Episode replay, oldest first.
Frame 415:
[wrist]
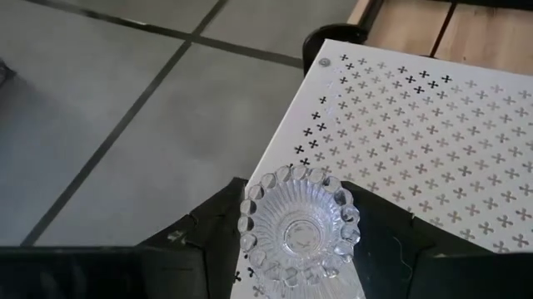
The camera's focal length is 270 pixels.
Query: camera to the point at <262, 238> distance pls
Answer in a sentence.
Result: The depth at the point at <262, 238> is 0.09 m.
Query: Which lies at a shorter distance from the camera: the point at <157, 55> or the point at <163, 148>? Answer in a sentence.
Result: Of the point at <157, 55> and the point at <163, 148>, the shallower in depth is the point at <163, 148>.
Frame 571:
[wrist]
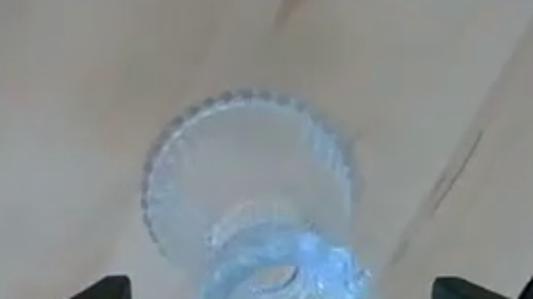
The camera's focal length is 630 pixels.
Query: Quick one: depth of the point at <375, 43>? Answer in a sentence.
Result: The camera is separated from the point at <375, 43> by 0.22 m.
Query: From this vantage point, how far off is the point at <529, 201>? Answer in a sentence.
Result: From where the picture was taken, the point at <529, 201> is about 0.25 m away.
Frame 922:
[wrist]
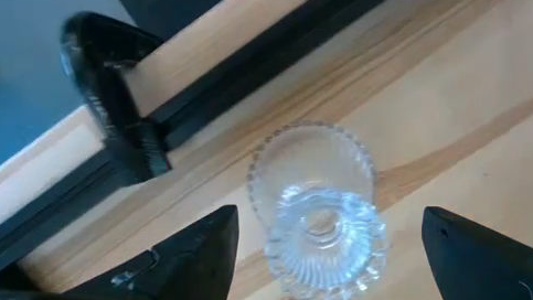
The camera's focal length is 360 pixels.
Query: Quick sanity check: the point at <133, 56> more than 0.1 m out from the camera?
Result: yes
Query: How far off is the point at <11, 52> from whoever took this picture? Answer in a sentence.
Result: The z-distance from the camera to the point at <11, 52> is 1.09 m.
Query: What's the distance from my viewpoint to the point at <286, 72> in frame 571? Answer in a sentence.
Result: The point at <286, 72> in frame 571 has a depth from the camera of 0.22 m.
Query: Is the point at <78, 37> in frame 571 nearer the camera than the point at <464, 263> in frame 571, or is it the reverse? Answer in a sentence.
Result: Between the point at <464, 263> in frame 571 and the point at <78, 37> in frame 571, the nearer to the camera turns out to be the point at <78, 37> in frame 571.
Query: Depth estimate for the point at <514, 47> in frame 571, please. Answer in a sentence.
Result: The depth at the point at <514, 47> in frame 571 is 0.23 m.
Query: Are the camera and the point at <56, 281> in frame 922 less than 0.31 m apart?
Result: yes
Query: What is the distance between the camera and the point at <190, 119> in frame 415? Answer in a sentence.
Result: Relative to the camera, the point at <190, 119> in frame 415 sits at a depth of 1.37 m.
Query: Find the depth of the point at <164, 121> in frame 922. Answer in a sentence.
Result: The camera is separated from the point at <164, 121> in frame 922 by 0.18 m.
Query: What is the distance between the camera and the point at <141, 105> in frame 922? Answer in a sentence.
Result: Relative to the camera, the point at <141, 105> in frame 922 sits at a depth of 0.18 m.
